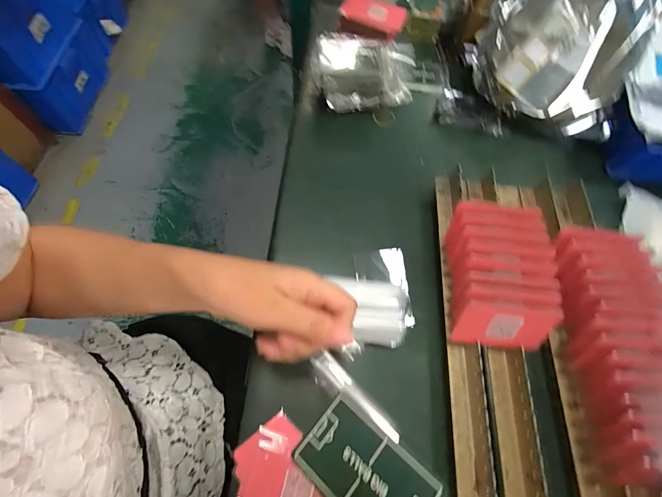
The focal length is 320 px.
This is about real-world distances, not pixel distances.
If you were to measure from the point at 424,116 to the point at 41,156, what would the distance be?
1.618 meters

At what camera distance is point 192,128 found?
56.49 inches

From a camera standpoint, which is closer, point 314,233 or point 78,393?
point 78,393

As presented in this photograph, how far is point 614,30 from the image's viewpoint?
0.402 m

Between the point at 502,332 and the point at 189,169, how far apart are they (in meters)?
1.309

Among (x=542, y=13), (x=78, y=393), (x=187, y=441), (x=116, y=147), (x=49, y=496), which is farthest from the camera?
(x=116, y=147)

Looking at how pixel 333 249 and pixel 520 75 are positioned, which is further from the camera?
pixel 520 75

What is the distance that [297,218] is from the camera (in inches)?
15.82

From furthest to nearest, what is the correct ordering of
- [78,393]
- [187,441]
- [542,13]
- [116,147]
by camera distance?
1. [116,147]
2. [542,13]
3. [187,441]
4. [78,393]

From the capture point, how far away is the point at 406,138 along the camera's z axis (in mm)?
463

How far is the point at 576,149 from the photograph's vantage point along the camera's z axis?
18.36 inches

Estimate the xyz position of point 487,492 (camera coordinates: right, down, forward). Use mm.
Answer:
(129, 200, 263)

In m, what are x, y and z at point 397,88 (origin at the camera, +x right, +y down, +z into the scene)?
(0.098, -0.236, 0.472)

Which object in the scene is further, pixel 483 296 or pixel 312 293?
pixel 483 296

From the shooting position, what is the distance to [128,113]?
143.5cm

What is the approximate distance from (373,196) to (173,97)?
149.1cm

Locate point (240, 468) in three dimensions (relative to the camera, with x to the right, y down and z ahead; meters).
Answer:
(-0.081, 0.196, 0.285)

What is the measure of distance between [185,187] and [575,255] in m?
1.328

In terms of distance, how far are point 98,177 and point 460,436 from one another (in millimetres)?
1587

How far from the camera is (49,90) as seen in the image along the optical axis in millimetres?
1152

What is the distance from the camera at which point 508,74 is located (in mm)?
444

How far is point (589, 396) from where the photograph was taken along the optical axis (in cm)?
28.1

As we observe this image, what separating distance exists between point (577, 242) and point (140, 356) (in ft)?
1.638
